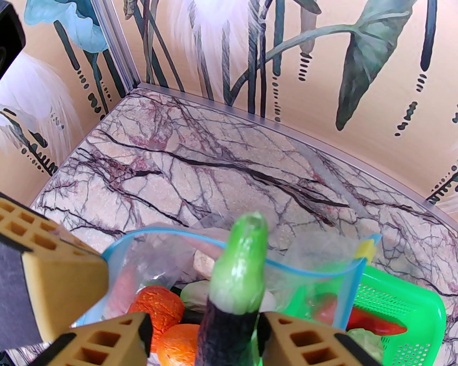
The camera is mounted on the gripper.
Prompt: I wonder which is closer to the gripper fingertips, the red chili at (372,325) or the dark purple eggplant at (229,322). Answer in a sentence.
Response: When the red chili at (372,325) and the dark purple eggplant at (229,322) are compared by distance to the fingertips, the closer is the dark purple eggplant.

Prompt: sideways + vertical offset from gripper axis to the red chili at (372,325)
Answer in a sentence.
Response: It's 219 mm to the right and 179 mm down in the gripper's frame.

